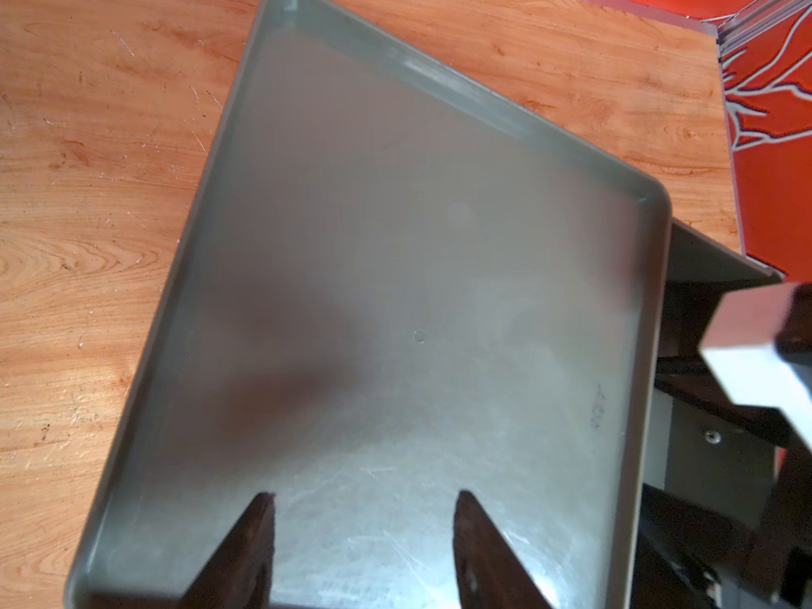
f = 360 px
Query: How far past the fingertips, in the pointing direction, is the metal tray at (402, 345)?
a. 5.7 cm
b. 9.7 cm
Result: a
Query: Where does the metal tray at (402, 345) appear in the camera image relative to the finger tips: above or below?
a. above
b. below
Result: a
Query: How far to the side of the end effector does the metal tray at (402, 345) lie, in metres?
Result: right: 0.016 m
